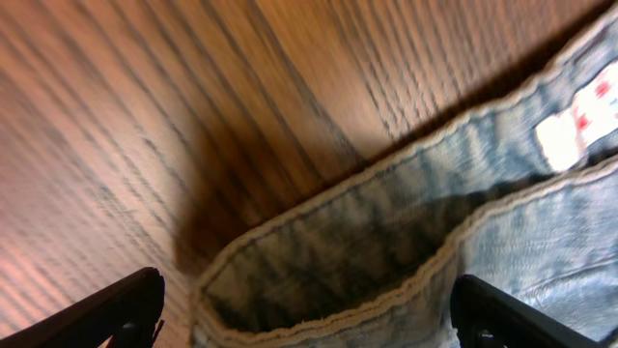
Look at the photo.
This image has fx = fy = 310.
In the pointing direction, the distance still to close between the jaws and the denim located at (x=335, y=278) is 1 centimeter.
